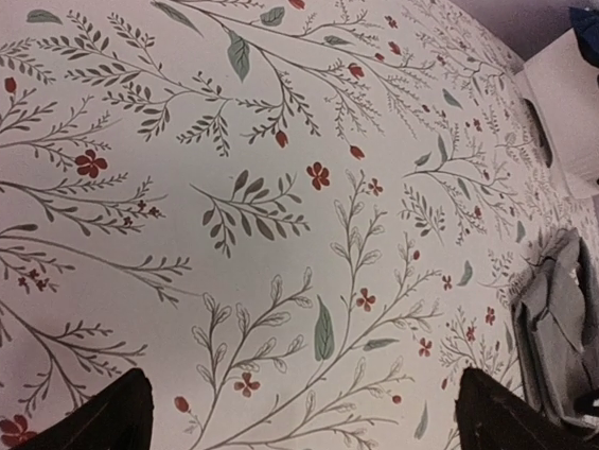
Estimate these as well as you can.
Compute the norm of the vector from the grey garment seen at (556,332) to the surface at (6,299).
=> around 45.3 centimeters
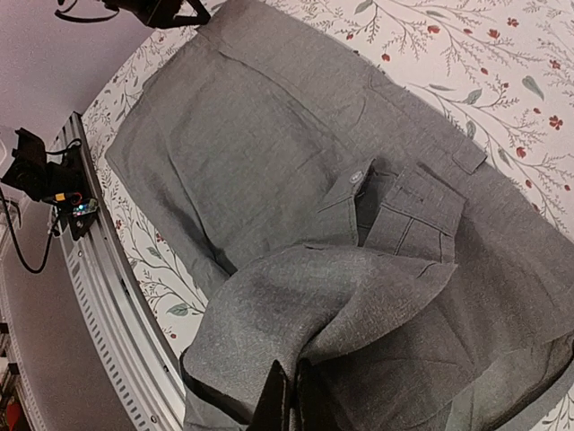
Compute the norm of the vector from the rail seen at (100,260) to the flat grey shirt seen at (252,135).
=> around 29.0 centimeters
